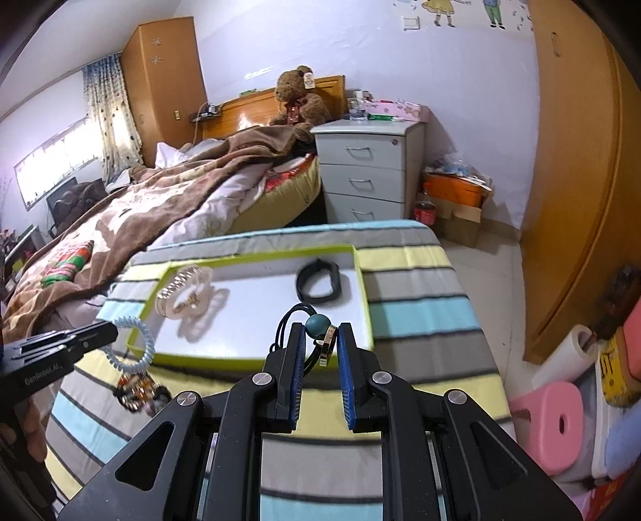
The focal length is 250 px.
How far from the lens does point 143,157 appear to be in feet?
6.439

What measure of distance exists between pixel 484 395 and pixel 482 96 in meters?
1.291

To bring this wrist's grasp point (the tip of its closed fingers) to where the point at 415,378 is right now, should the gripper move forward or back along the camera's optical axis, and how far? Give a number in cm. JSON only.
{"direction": "forward", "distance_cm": 6.6}

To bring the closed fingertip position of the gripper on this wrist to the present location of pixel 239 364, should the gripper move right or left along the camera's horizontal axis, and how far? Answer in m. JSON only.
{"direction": "left", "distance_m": 0.074}

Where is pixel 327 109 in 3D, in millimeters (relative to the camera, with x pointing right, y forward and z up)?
(43, 1071, 819)

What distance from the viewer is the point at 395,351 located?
0.220 metres

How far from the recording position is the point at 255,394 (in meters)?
0.068

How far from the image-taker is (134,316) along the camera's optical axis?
0.299 m

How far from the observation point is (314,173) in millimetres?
1042

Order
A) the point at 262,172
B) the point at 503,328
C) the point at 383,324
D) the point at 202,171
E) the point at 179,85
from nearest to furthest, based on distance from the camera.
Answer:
the point at 383,324
the point at 503,328
the point at 262,172
the point at 202,171
the point at 179,85

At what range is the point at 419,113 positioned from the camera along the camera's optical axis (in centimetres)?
89.2

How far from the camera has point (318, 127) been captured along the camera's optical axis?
0.924 meters

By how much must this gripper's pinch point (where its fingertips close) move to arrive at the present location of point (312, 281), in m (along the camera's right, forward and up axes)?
(-0.009, 0.179, 0.022)

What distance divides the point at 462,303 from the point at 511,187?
1.188 meters

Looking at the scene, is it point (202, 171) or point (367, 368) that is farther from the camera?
point (202, 171)

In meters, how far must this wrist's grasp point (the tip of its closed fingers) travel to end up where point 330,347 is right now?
0.012

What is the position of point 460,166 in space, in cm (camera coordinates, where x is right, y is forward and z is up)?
(69.6, 99.5, 50.9)

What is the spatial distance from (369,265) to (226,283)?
0.195m

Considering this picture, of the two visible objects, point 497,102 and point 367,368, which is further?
point 497,102

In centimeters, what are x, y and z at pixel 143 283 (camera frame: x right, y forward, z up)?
(-31.6, 36.2, -2.5)

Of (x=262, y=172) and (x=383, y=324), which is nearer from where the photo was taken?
(x=383, y=324)

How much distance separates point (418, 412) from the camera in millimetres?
59

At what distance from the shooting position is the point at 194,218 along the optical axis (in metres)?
0.654

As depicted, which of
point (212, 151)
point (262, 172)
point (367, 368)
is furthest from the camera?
point (212, 151)

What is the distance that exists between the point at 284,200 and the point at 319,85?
0.777m

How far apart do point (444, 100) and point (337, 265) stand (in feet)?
3.866

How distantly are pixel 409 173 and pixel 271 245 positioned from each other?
0.761 metres
